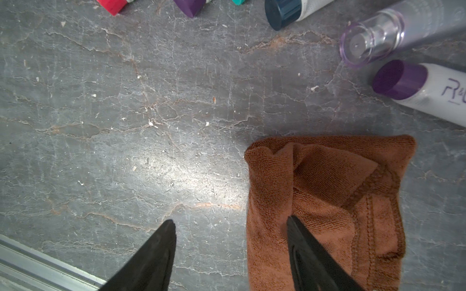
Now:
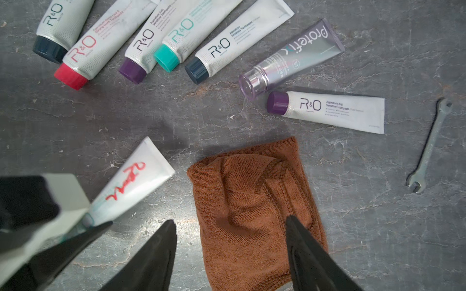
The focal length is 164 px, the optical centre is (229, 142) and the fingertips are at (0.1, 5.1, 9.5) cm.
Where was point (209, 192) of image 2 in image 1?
[278, 191]
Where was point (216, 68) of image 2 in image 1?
[313, 7]
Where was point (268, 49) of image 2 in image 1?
out of view
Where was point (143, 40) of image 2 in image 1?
out of view
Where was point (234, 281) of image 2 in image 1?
[279, 288]
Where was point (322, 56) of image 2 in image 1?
out of view
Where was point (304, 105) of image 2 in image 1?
[450, 91]
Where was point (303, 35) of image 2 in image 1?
out of view
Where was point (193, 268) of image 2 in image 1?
[229, 254]
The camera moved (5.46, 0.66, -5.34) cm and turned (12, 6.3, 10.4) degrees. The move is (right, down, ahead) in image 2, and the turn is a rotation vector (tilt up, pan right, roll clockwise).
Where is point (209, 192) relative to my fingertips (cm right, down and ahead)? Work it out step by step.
In image 1: (278, 191)
Lens distortion: small
Without the rotation = (278, 191) rotated by (-12, -6.3, -10.4) degrees = (274, 220)
Parallax in x = 274 - 209 = 65 px
Pixels from centre = 274 - 229 = 45 px
Depth = (focal length * move right - pixels from centre * move ahead) / parallax = (164 * 5.46 - 45 * (-5.34)) / 65 = (895.44 - (-240.3)) / 65 = 1135.74 / 65 = 17.5 cm
Right of the camera ~ -2.1 cm
Down from the camera ~ 4.9 cm
From the fingertips = (right, down, depth) - fingertips = (-2.1, 4.9, 17.5) - (0.1, 5.1, 9.5) = (-2.2, -0.2, 8.0) cm
If I closed now, would that point be between the fingertips? no
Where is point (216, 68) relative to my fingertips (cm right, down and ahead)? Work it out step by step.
In image 1: (313, 7)
Lens distortion: small
Without the rotation = (313, 7) rotated by (-12, -6.3, -10.4) degrees = (264, 52)
Parallax in x = 264 - 216 = 48 px
Pixels from centre = 264 - 229 = 35 px
Depth = (focal length * move right - pixels from centre * move ahead) / parallax = (164 * 5.46 - 35 * (-5.34)) / 48 = (895.44 - (-186.9)) / 48 = 1082.34 / 48 = 22.5 cm
Right of the camera ~ -1.8 cm
Down from the camera ~ -9.4 cm
From the fingertips = (right, down, depth) - fingertips = (-1.8, -9.4, 22.5) - (0.1, 5.1, 9.5) = (-1.9, -14.5, 13.0) cm
If I closed now, would that point be between the fingertips? no
